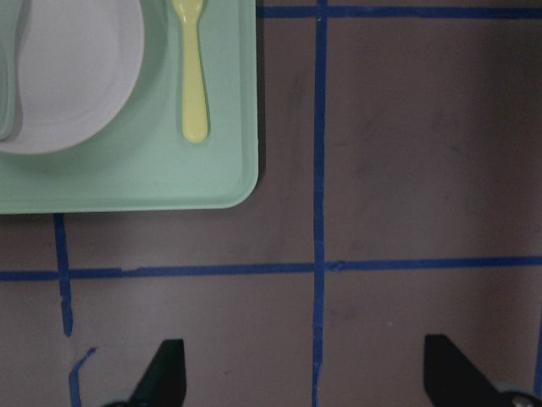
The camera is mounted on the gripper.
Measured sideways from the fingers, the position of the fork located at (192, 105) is 8.5 cm to the left.
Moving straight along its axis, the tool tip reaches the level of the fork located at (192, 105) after 20.0 cm.
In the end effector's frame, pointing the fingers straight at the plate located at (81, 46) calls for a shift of 17.6 cm to the left and 17.4 cm up.
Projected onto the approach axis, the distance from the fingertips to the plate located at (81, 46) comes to 19.1 cm.
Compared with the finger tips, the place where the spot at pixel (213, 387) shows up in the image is lower.
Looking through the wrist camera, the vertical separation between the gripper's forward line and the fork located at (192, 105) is 12.5 cm up.
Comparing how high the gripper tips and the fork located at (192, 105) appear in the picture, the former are lower.
